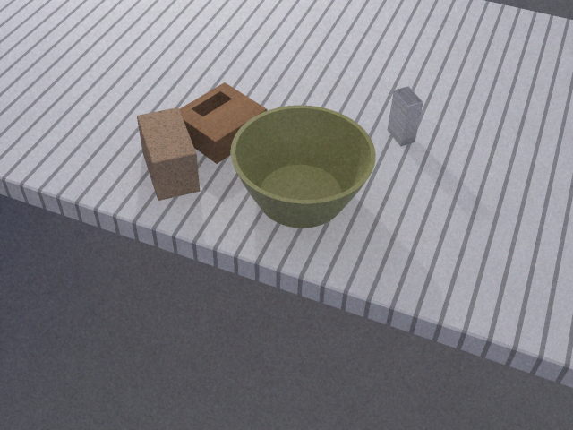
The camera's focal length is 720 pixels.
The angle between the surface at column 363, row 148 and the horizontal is 71°.
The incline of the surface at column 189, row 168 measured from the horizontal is 90°.
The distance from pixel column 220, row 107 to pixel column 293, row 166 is 10.6 cm.
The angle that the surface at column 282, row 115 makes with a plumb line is 19°.
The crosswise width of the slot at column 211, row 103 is 1.9 cm.
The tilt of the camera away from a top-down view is 43°.
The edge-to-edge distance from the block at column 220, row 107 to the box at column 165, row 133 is 0.6 cm.
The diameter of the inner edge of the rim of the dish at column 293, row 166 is 13.4 cm.
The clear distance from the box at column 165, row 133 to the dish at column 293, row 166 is 3.6 cm.
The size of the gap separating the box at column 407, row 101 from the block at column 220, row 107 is 13.9 cm.
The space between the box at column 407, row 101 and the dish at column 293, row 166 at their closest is 6.7 cm.
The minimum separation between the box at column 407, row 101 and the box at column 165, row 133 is 23.0 cm.
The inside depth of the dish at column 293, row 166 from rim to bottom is 5.9 cm.
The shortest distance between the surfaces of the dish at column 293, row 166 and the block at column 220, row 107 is 3.5 cm.
